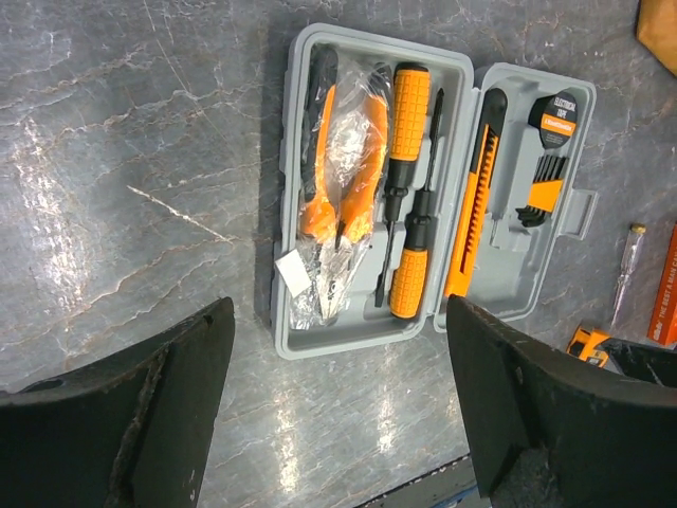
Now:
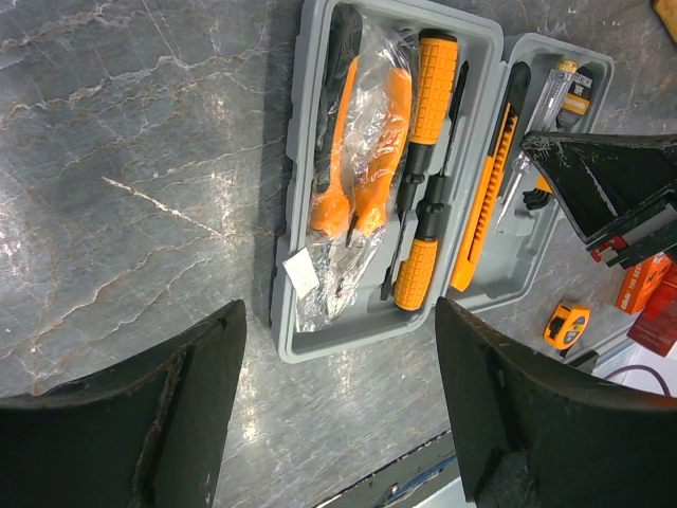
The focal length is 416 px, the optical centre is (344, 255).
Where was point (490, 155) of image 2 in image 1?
[473, 171]
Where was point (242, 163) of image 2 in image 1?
[242, 177]
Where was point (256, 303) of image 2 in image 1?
[258, 303]
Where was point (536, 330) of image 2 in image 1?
hidden
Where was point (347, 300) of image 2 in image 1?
[340, 302]
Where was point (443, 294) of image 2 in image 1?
[438, 304]
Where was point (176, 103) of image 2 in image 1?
[186, 126]
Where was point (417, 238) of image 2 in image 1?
[406, 248]
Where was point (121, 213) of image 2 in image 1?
[141, 216]
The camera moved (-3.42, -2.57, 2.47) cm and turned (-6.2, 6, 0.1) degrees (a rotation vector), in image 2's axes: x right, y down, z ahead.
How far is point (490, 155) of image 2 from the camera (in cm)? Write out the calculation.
Same point in image 1: (473, 171)
Lens distortion: small
Without the rotation = (473, 171) rotated by (6.2, -6, -0.1) degrees = (429, 126)
Shift in x = 429 - 490 = -61 px
Pixels from centre = 429 - 344 = 85 px
Depth = (focal length * move right - pixels from centre * move ahead) / shift = (416 * (-3.42) - 85 * 2.47) / (-61) = (-1422.72 - 209.95) / (-61) = -1632.67 / (-61) = 26.8 cm
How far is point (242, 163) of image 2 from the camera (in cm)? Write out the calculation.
Same point in image 1: (242, 177)
Lens distortion: small
Without the rotation = (242, 177) rotated by (6.2, -6, -0.1) degrees = (191, 126)
Shift in x = 191 - 242 = -51 px
Pixels from centre = 191 - 344 = -153 px
Depth = (focal length * move right - pixels from centre * move ahead) / shift = (416 * (-3.42) - (-153) * 2.47) / (-51) = (-1422.72 - (-377.91)) / (-51) = -1044.81 / (-51) = 20.5 cm
